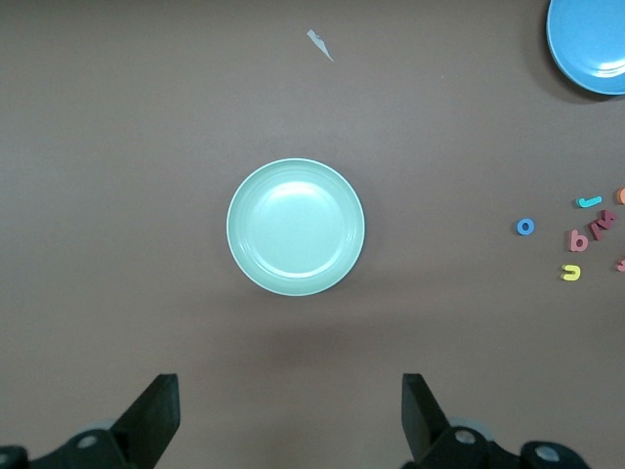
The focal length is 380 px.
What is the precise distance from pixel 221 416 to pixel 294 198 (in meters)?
0.366

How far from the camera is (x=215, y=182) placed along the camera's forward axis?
0.561 meters

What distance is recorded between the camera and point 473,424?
597 millimetres

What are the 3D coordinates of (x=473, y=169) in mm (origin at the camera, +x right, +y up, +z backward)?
(232, 102, -556)

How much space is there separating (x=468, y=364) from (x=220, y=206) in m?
0.453

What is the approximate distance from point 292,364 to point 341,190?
11.04 inches

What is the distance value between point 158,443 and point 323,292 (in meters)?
0.451

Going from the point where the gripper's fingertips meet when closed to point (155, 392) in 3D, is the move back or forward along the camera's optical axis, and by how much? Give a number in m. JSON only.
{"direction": "back", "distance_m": 0.033}

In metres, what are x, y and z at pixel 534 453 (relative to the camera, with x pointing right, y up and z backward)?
(0.056, -0.055, -0.096)

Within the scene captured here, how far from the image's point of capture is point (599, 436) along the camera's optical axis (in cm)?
59.8

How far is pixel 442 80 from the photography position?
54.3 cm

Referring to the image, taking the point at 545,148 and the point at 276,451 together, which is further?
the point at 276,451

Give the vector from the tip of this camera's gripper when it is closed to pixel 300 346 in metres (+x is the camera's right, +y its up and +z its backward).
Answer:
(-0.013, -0.105, -0.422)

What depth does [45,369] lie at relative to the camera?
23.44 inches

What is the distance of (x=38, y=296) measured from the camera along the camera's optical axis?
0.583m

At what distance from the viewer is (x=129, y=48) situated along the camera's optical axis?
542 mm

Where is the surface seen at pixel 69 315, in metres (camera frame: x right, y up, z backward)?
(-0.383, -0.119, -0.585)

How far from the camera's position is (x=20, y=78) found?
548 mm

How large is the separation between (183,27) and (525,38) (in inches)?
19.32

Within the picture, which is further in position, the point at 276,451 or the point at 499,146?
the point at 276,451

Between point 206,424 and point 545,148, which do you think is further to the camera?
point 206,424

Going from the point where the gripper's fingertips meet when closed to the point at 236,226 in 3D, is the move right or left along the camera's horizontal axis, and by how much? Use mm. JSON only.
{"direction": "left", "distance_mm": 104}

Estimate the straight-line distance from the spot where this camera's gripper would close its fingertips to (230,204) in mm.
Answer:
405

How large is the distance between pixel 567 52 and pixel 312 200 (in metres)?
0.415

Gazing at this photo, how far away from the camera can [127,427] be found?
0.113 metres
